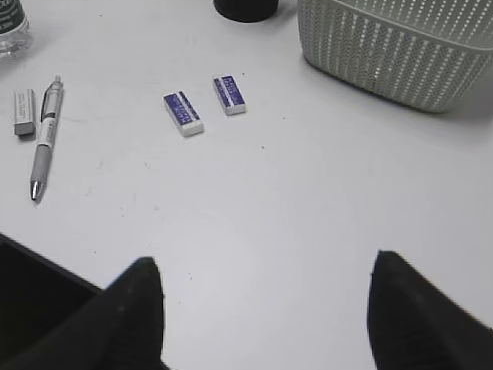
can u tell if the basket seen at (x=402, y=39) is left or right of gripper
right
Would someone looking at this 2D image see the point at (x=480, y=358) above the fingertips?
no
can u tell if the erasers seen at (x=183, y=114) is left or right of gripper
left
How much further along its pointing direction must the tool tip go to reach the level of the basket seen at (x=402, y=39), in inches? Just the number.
13.6
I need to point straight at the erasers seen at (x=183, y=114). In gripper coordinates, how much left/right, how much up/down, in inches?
left: 2.8, down: 2.0
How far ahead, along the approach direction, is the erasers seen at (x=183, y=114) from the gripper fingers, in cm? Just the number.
34.2
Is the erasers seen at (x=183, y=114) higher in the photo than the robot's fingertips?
yes
